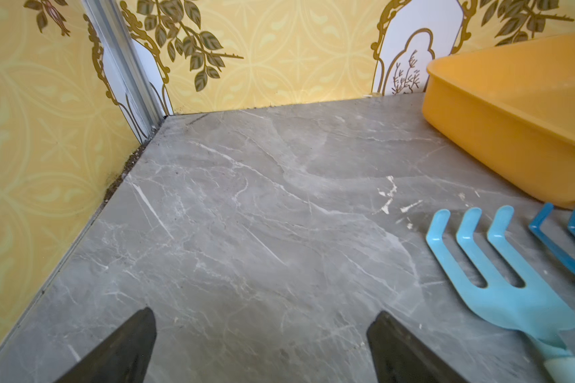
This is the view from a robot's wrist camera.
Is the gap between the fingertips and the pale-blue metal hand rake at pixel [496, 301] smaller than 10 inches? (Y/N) Y.
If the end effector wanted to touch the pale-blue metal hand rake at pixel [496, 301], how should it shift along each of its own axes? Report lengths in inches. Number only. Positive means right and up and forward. [7.0, -2.1, 2.1]
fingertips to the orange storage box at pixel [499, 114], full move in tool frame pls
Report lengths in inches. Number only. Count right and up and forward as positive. [9.5, 2.1, 6.8]
